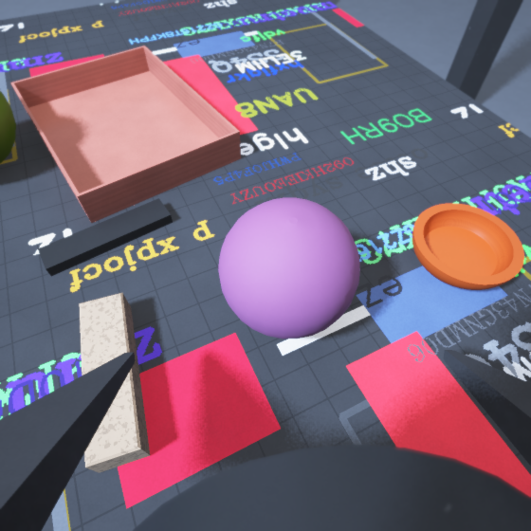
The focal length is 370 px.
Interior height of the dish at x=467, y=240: 0.9 cm
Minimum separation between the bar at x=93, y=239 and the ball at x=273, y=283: 5.4 cm
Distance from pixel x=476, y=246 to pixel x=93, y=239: 19.7 cm
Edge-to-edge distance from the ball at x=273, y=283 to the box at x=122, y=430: 4.2 cm
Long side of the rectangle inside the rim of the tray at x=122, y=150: 13.1 cm
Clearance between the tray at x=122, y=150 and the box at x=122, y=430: 6.1 cm
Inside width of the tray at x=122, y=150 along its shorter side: 9.5 cm
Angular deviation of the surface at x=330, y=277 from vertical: 40 degrees
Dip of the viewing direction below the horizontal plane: 54 degrees
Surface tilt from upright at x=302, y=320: 13 degrees
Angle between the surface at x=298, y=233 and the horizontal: 10 degrees
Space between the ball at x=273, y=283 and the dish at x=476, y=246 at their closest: 4.2 cm
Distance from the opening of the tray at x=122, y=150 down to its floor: 1.8 cm
